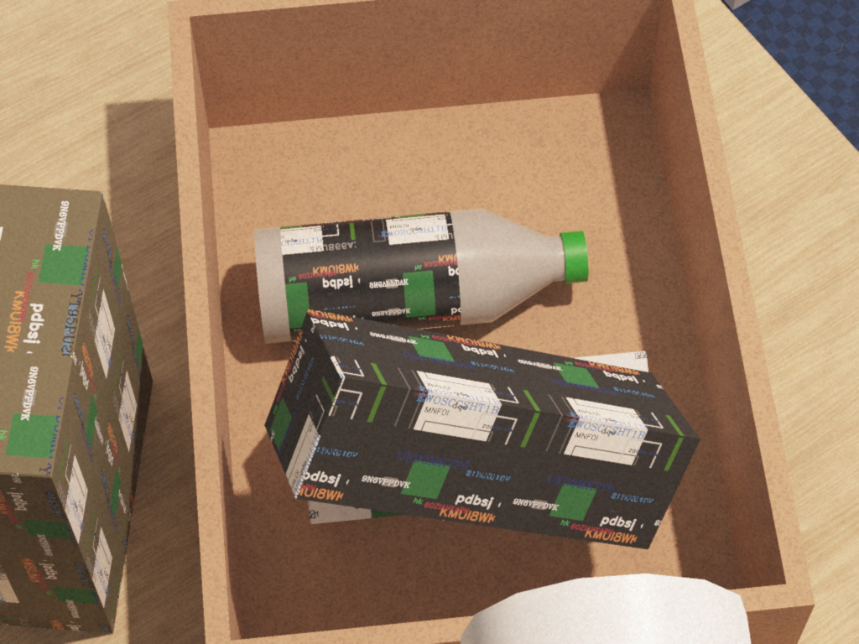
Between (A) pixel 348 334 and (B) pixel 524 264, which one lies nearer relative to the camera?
(A) pixel 348 334

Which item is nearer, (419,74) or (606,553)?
(606,553)

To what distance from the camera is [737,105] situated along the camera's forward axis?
1.330 m

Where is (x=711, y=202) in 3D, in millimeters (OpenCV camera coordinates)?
(154, -65, 1158)

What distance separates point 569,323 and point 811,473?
0.166 metres

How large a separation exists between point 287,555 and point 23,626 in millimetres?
150

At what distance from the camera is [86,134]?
4.335ft

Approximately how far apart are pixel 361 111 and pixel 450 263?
6.45 inches

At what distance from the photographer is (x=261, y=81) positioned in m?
1.281

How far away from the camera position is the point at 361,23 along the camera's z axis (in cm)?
123.9

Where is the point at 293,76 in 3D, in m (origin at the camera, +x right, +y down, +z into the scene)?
(-0.082, -0.148, 1.280)

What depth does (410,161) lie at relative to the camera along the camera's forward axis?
1.308 m

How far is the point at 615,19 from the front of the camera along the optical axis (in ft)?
4.144

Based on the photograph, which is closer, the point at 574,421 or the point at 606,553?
the point at 574,421

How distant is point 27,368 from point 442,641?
0.241 m

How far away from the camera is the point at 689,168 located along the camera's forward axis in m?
1.215

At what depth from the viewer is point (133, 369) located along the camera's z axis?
1.174 metres
